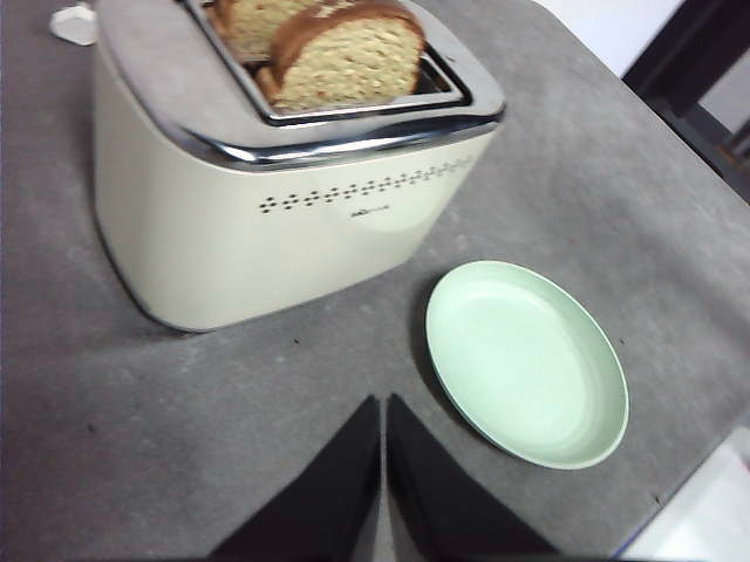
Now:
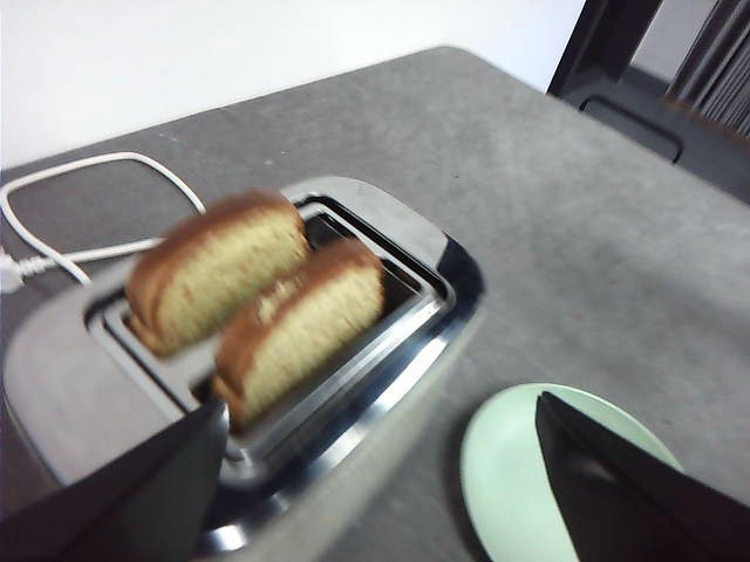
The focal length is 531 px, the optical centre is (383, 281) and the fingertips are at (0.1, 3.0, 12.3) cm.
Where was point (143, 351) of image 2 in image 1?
[211, 30]
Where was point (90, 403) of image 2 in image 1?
[162, 39]
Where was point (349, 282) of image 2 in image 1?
[395, 33]
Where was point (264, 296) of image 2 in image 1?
[325, 5]
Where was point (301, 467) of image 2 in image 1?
[313, 147]
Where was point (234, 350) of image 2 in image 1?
[290, 33]
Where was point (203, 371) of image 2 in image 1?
[254, 61]
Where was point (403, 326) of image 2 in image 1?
[427, 100]
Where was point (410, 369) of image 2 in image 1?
[423, 124]
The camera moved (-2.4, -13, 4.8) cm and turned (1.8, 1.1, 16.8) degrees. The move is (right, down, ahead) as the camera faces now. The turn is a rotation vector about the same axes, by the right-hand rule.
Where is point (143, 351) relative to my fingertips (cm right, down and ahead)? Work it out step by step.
In image 1: (211, 30)
Lens distortion: small
Without the rotation = (211, 30) rotated by (-1.8, -1.1, -16.8) degrees = (139, 109)
Parallax in y = 109 − 351 = -242 px
Pixels from centre = 109 − 281 = -172 px
Depth = (focal length × move down − pixels from centre × move ahead) / parallax = (531 × (-13) − (-172) × 4.8) / (-242) = (-6903 − (-825.6)) / (-242) = -6077.4 / (-242) = 25.1 cm
Right of the camera = (x − centre x) × depth / focal length = (143 − 383) × 25.1 / 531 = -11.3 cm
Down from the camera = (y − centre y) × depth / focal length = (351 − 281) × 25.1 / 531 = 3.3 cm
Offset = (right, down, depth) − fingertips = (-11.3, 3.3, 25.1) − (0.1, 3.0, 12.3) = (-11.4, 0.3, 12.8) cm
Between the fingers? no
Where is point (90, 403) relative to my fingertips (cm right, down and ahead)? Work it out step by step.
In image 1: (162, 39)
Lens distortion: small
Without the rotation = (162, 39) rotated by (-1.8, -1.1, -16.8) degrees = (95, 132)
Parallax in y = 132 − 403 = -271 px
Pixels from centre = 132 − 281 = -149 px
Depth = (focal length × move down − pixels from centre × move ahead) / parallax = (531 × (-13) − (-149) × 4.8) / (-271) = (-6903 − (-715.2)) / (-271) = -6187.8 / (-271) = 22.8 cm
Right of the camera = (x − centre x) × depth / focal length = (90 − 383) × 22.8 / 531 = -12.6 cm
Down from the camera = (y − centre y) × depth / focal length = (403 − 281) × 22.8 / 531 = 5.2 cm
Offset = (right, down, depth) − fingertips = (-12.6, 5.2, 22.8) − (0.1, 3.0, 12.3) = (-12.7, 2.2, 10.5) cm
Between the fingers? no
